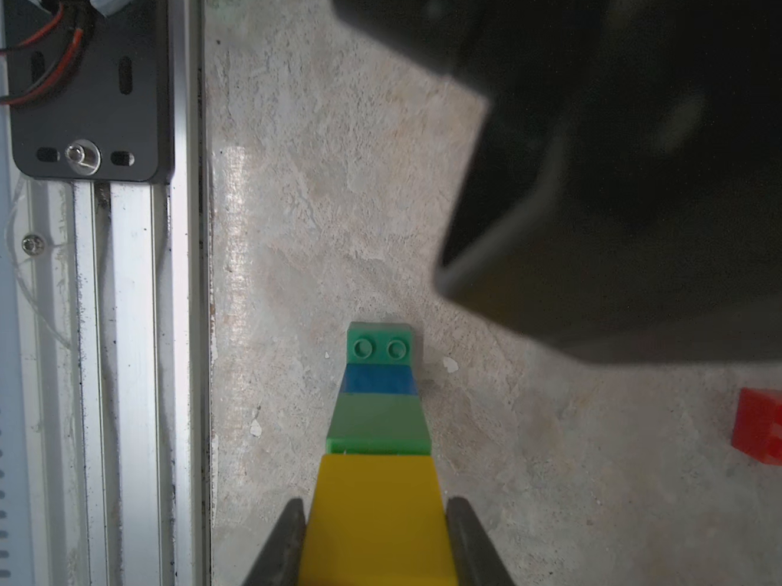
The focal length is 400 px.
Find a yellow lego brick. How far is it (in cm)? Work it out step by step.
Pixel: (378, 565)
Edge pixels: (305, 538), (448, 538)
Size in pixels = 448 − 305 = 143 px
Real size ≈ 2.9 cm
Distance = focal length × real size / size in pixels = 400 × 2.9 / 143 = 8.1 cm
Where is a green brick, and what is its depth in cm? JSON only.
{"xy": [378, 344], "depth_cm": 19.4}
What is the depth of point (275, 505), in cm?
22.3
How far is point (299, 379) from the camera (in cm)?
21.5
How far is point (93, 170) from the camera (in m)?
0.190
